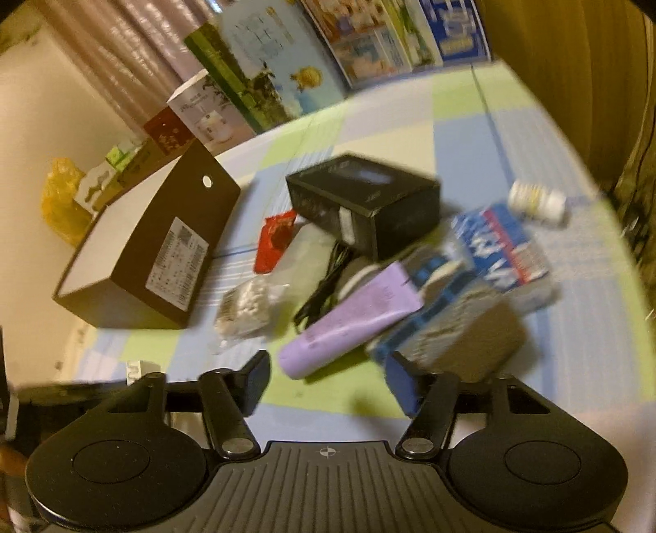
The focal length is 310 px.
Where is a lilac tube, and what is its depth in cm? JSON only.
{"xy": [388, 298], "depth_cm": 19.8}
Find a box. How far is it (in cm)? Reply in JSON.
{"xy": [374, 206], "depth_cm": 21.7}
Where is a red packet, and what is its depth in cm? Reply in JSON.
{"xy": [276, 234], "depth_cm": 33.1}
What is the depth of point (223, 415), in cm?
6.9
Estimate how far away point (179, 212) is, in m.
0.359
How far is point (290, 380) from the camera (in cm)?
24.5
